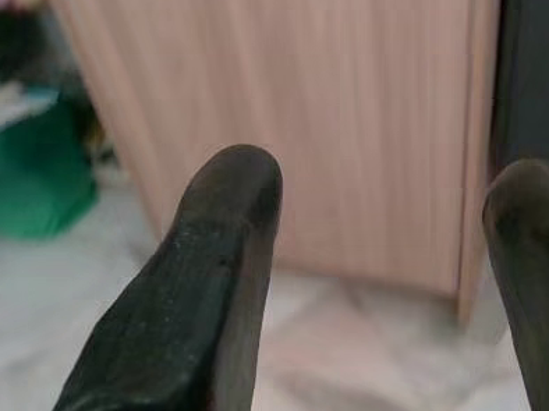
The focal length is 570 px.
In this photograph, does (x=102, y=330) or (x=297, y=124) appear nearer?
(x=102, y=330)

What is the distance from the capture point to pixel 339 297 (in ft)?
3.335

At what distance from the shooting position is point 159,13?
0.728 meters

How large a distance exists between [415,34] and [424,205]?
26.1 cm

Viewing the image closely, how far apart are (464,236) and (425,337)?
22.9 centimetres

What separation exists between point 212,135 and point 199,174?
75.6cm

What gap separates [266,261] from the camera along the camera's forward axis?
10.0 centimetres

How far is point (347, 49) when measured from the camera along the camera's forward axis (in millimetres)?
650

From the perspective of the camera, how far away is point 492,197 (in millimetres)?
101

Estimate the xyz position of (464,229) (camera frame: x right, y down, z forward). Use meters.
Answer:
(0.265, 0.034, 0.769)

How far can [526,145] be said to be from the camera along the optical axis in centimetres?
82.9

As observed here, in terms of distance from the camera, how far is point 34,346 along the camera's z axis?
1067 millimetres

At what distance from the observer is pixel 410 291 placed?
39.16 inches

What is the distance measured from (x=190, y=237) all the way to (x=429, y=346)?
35.75 inches

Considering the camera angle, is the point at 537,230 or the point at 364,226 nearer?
the point at 537,230

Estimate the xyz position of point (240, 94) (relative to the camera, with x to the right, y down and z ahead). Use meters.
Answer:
(-0.046, -0.151, 0.765)

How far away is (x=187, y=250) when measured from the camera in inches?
2.78

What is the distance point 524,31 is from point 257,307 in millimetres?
749

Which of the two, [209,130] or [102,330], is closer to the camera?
[102,330]

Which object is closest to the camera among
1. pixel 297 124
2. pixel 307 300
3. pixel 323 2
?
pixel 323 2

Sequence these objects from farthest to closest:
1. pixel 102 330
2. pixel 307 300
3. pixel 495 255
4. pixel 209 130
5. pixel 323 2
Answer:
1. pixel 307 300
2. pixel 209 130
3. pixel 323 2
4. pixel 495 255
5. pixel 102 330

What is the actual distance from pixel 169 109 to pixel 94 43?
13.5cm

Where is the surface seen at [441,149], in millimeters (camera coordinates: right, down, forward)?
(210, -70, 694)
